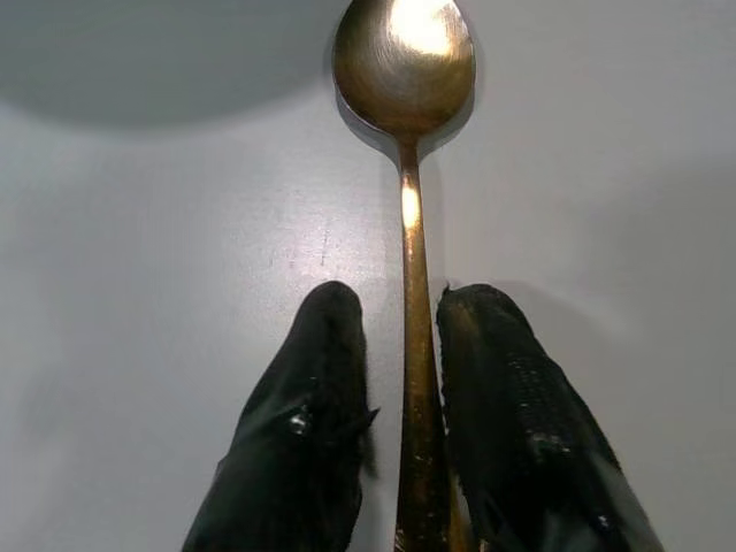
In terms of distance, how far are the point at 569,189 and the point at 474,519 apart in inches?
3.14

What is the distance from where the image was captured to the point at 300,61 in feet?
0.429

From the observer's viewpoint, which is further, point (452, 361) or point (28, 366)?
point (28, 366)

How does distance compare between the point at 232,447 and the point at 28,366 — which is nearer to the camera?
the point at 232,447

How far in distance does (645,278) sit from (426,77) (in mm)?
71

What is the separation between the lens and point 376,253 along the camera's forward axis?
0.375 ft

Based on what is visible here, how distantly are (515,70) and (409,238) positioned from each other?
58 millimetres

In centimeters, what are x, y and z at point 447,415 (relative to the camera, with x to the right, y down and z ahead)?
(1.4, 2.6, 8.3)

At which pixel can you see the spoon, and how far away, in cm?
[405, 69], 11.7 cm

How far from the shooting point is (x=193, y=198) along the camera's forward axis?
123 mm

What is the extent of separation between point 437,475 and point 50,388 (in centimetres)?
9.2

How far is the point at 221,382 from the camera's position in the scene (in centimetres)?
10.8

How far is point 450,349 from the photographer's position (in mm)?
82

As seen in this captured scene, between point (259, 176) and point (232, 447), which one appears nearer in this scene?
point (232, 447)

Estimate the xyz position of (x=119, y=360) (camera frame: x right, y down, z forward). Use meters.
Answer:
(-0.060, 0.021, 0.111)

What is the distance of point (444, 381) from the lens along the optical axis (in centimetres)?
8.7

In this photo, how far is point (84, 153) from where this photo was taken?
129mm

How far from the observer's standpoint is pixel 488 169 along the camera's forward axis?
4.62 inches
